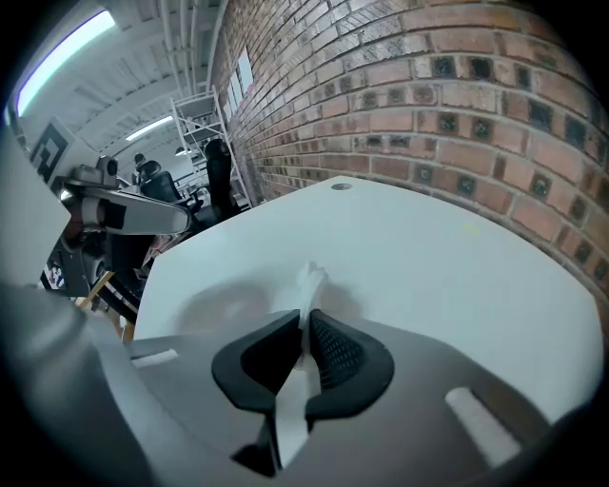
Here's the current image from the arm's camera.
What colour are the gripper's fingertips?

The gripper's fingertips are black.

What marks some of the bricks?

Dark spots and dark square patches

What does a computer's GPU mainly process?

Graphics and parallel calculations

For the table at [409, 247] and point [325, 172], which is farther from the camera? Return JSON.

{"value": "point [325, 172]"}

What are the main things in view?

Gripper, table, wall, ceiling lights, shelving, robot arm

